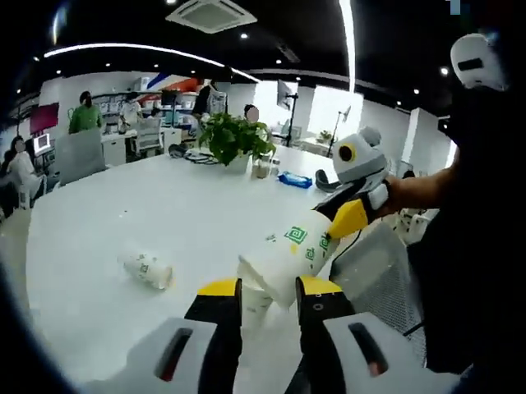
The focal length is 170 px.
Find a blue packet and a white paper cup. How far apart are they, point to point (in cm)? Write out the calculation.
Blue packet: at (288, 178), depth ≈ 87.3 cm
White paper cup: at (291, 254), depth ≈ 13.0 cm
Offset in the image plane ≈ 16.1 cm
Depth offset = 87.3 - 13.0 = 74.3 cm
Straight-line distance = √(offset in the image plane² + depth offset²) = √(16.1² + 74.3²) = 76.0 cm
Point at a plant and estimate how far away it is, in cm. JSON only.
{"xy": [231, 137], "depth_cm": 74.9}
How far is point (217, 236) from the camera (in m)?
0.438
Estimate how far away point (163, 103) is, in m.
2.953
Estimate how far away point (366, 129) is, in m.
0.214
